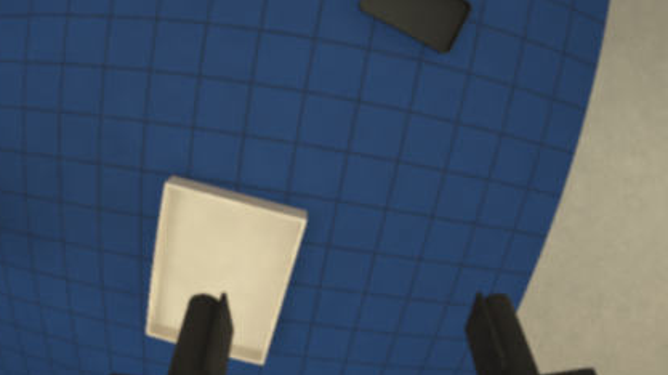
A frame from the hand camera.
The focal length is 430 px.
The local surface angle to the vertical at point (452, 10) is 89 deg.
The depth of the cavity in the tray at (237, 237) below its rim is 1.8 cm.
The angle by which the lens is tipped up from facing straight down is 18 deg.
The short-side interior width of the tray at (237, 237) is 11.7 cm.
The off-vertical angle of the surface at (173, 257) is 90 deg.
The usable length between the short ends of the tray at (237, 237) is 15.9 cm.
